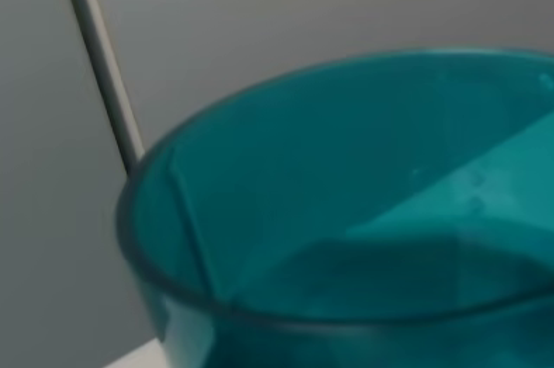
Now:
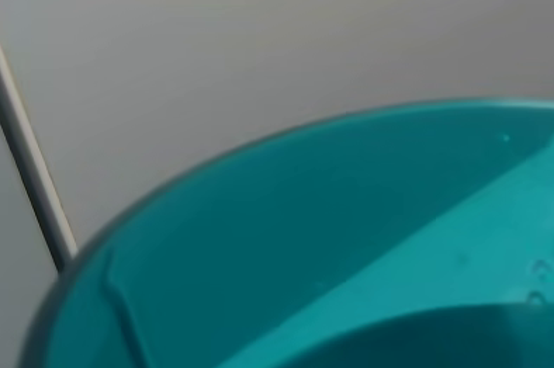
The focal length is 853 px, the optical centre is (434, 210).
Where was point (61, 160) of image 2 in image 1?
[141, 99]
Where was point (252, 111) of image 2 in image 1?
[308, 63]
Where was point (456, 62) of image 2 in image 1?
[496, 24]
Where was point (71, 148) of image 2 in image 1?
[150, 88]
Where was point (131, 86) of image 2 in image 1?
[203, 35]
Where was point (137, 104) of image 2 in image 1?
[208, 52]
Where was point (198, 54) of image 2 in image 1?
[263, 8]
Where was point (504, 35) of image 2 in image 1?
[542, 0]
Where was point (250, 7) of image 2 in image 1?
out of view
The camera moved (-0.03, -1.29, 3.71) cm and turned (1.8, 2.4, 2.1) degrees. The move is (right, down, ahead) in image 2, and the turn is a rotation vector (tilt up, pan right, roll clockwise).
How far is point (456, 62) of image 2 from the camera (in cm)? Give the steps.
Same point in image 1: (496, 24)
Lens distortion: small
With the camera's turn undone = (496, 24) rotated by (-1.8, -2.4, -2.1) degrees = (454, 51)
Parallax in y = 51 - 62 = -11 px
Pixels from centre = 51 - 210 = -159 px
Depth = (focal length * move down - pixels from centre * move ahead) / parallax = (853 * (-1.29) - (-159) * 3.71) / (-11) = (-1100.37 - (-589.89)) / (-11) = -510.48 / (-11) = 46.4 cm
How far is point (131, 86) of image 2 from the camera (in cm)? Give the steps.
Same point in image 1: (203, 35)
Lens distortion: small
With the camera's turn undone = (203, 35) rotated by (-1.8, -2.4, -2.1) degrees = (160, 70)
Parallax in x = 160 - 131 = 29 px
Pixels from centre = 160 - 434 = -274 px
Depth = (focal length * move right - pixels from centre * move ahead) / parallax = (853 * (-0.03) - (-274) * 3.71) / 29 = (-25.59 - (-1016.54)) / 29 = 990.95 / 29 = 34.2 cm
